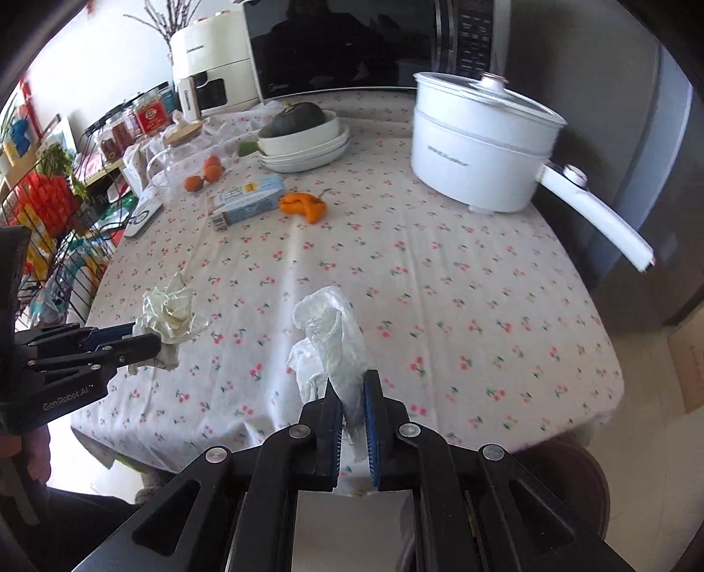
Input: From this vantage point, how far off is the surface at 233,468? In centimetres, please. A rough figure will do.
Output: 6 centimeters.
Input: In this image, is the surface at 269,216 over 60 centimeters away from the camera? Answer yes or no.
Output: No.
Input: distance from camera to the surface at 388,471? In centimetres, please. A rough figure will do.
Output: 6 centimeters.
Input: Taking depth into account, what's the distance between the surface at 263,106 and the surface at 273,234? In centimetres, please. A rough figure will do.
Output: 36 centimeters.
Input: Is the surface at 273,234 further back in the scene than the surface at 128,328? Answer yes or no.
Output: Yes.
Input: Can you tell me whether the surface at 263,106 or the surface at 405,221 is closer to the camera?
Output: The surface at 405,221.
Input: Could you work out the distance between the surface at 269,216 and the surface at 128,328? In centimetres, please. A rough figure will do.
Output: 26 centimeters.
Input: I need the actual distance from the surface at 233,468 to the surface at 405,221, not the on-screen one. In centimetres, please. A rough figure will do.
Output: 33 centimeters.
